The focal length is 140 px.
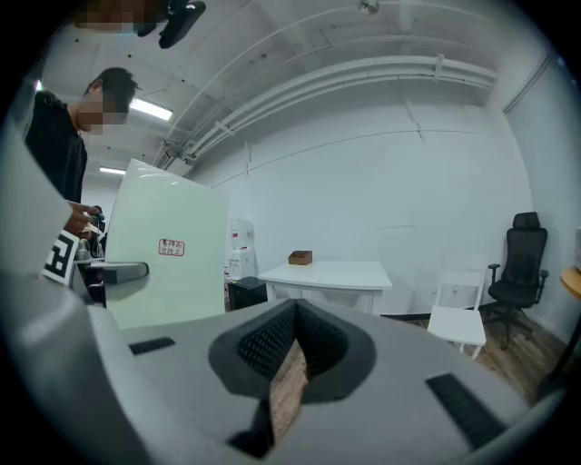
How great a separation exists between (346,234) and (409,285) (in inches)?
36.10

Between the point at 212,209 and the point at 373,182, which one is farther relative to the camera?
the point at 373,182

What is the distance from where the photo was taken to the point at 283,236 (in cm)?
180.4

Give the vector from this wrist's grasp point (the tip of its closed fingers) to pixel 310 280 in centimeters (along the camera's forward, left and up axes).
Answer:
(75.0, -11.2, -27.0)

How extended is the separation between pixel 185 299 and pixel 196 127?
317.9cm

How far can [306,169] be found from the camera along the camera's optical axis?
167.5 cm

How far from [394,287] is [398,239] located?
0.527 meters

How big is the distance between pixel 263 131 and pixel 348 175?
5.432 ft

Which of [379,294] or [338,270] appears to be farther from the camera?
[338,270]

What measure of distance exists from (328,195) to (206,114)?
2.807 metres

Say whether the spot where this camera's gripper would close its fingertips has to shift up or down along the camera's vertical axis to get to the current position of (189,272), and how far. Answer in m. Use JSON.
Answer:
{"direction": "down", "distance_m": 0.037}

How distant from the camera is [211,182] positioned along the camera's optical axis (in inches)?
101.80

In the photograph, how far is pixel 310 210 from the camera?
1.652 m

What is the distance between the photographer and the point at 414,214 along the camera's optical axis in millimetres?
1159

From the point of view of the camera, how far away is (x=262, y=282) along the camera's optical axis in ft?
5.120

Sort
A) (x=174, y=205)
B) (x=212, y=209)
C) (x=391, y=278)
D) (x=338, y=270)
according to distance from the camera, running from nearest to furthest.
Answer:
1. (x=174, y=205)
2. (x=212, y=209)
3. (x=338, y=270)
4. (x=391, y=278)

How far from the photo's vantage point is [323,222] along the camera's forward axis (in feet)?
5.182

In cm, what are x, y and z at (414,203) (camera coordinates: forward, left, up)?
(115.7, -125.6, 28.0)

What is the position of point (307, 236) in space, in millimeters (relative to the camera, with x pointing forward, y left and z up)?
(1663, -154, -74)

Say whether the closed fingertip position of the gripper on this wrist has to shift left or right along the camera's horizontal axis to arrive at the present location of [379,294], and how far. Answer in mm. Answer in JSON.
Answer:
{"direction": "right", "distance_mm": 477}

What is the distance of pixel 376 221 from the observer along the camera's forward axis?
1336 millimetres

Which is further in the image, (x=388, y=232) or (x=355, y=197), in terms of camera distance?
(x=355, y=197)

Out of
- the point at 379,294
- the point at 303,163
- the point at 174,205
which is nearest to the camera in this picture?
the point at 174,205

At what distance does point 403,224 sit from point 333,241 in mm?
780

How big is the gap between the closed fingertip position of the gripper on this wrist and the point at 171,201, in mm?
287

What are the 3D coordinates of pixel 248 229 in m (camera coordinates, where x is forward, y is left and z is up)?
(2.003, 0.701, 0.018)

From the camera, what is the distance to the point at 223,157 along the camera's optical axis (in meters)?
2.434
